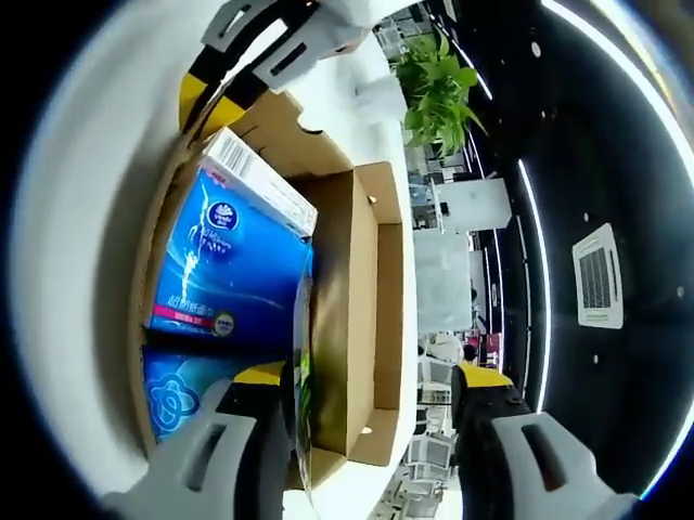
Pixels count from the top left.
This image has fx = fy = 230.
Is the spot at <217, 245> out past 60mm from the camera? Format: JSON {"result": true}
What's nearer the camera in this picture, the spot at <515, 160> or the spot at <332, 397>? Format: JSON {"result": "spot at <332, 397>"}
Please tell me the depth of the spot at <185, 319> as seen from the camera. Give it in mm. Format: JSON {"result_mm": 92}
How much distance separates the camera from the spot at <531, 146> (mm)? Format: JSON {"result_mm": 2644}
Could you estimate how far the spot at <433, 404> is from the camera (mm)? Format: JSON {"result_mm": 2981}
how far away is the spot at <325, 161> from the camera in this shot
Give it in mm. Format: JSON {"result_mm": 208}
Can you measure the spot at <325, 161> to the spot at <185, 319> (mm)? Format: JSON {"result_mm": 183}
